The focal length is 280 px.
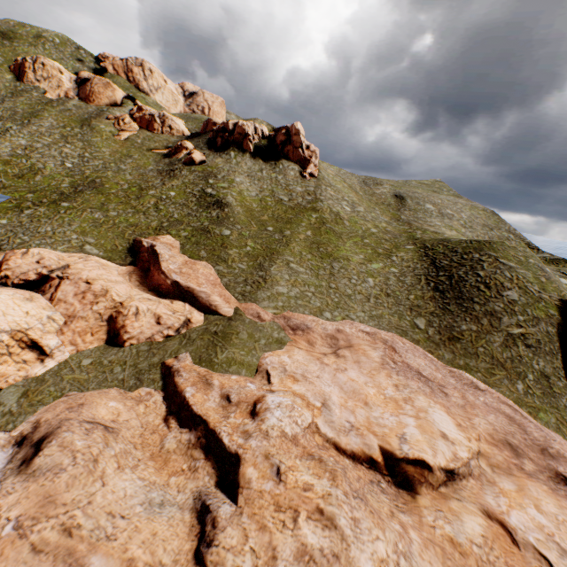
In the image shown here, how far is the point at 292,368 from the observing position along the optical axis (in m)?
22.5

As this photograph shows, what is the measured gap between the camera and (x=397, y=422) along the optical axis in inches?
738

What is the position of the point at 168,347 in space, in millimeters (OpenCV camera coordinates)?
(-9902, 5544, 24469)

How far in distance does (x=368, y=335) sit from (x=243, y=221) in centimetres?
2541

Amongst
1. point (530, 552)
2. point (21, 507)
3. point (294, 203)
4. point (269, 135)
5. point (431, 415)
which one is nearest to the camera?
point (21, 507)

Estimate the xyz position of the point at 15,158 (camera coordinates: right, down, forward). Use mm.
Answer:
(-44341, -20741, 46906)

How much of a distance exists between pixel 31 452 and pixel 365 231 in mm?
44681

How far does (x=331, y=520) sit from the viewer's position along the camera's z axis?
39.1 feet

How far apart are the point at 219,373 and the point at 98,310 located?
12489 mm

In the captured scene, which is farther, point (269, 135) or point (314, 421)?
point (269, 135)

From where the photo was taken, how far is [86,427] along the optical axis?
14898 mm

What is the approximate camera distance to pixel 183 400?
61.9 feet

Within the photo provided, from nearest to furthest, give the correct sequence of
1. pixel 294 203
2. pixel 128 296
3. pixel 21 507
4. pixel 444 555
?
pixel 21 507
pixel 444 555
pixel 128 296
pixel 294 203

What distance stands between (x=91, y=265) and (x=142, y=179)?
86.1ft

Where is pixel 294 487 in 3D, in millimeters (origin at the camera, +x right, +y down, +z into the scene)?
(509, 9387, 13031)

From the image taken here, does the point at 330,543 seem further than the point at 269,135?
No

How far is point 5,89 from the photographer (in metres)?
61.1

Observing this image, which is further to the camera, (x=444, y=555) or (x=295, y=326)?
(x=295, y=326)

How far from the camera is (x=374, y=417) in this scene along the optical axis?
1883 cm

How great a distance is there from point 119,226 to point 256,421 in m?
34.3

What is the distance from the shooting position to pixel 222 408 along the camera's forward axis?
18.3 meters

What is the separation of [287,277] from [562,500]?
26357 mm

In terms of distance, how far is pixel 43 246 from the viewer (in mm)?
32969
